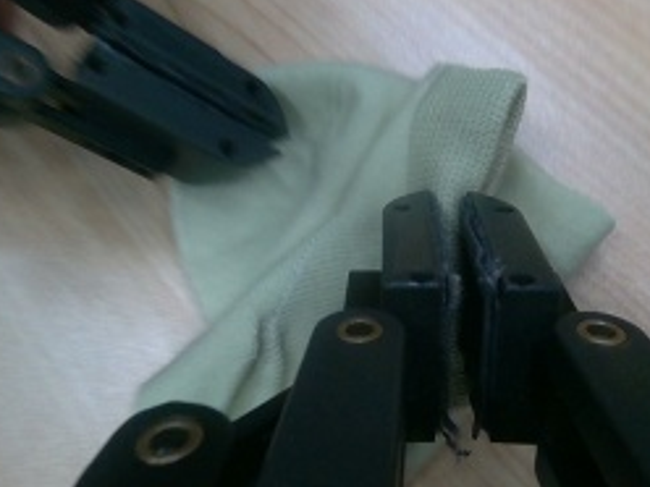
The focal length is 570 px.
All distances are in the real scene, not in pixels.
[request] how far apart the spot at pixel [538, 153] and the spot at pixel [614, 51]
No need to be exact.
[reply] 0.04 m
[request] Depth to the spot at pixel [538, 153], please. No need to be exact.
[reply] 0.13 m
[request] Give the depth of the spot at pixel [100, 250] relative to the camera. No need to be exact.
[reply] 0.14 m
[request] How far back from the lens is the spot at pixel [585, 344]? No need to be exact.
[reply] 0.07 m
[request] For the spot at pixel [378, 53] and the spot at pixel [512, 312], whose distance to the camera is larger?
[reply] The spot at pixel [378, 53]
